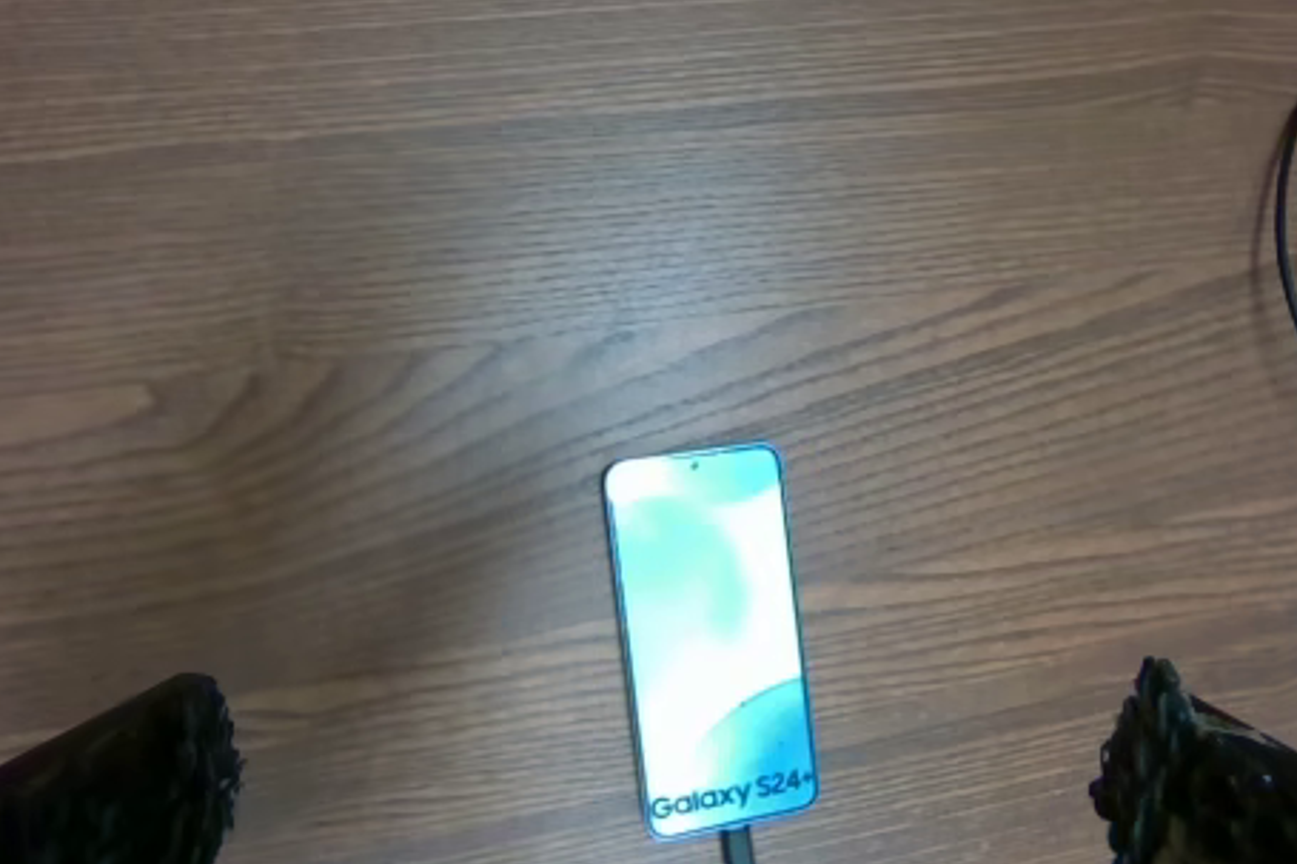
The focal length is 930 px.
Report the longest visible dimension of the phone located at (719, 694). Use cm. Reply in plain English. Maybe 15.7cm.
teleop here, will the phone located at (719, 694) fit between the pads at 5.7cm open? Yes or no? No
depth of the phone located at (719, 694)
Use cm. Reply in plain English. Maybe 39.0cm.
